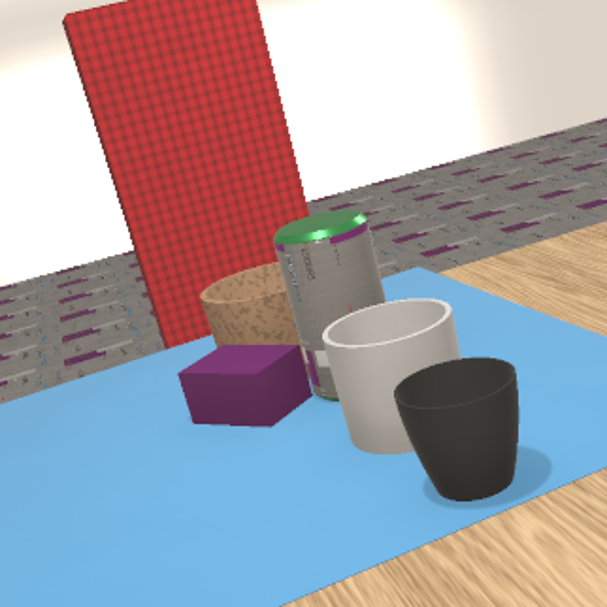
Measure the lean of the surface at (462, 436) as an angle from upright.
8°
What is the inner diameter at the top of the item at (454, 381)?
6 centimetres
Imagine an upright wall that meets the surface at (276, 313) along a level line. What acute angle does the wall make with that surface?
2°
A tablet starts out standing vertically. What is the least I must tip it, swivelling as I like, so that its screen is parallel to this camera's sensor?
15°
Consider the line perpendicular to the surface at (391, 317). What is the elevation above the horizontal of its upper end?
0°
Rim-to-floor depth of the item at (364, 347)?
6 centimetres
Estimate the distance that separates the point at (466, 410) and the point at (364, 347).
10 centimetres
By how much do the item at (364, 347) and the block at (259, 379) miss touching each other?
7 centimetres
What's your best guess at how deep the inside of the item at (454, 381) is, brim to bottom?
5 centimetres
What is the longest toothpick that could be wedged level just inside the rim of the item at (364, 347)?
7 centimetres
